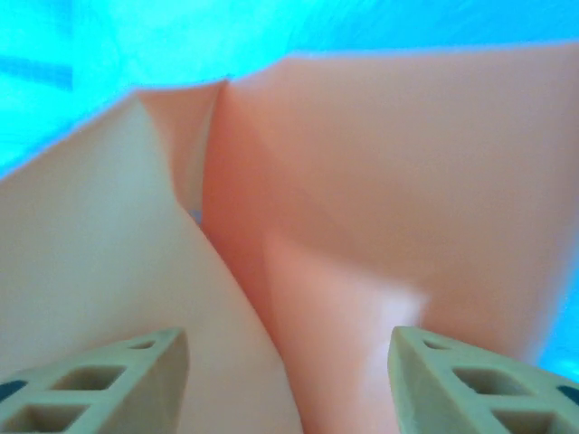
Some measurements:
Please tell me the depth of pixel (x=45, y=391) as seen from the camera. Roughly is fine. Approx. 6 centimeters.
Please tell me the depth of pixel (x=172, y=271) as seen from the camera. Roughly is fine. Approx. 11 centimeters.
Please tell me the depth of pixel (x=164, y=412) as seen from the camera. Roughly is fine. Approx. 8 centimeters.
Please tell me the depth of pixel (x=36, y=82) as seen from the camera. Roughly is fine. Approx. 55 centimeters.
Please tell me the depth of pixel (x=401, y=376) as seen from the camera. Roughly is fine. Approx. 9 centimeters.
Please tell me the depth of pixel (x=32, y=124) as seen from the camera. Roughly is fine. Approx. 56 centimeters.
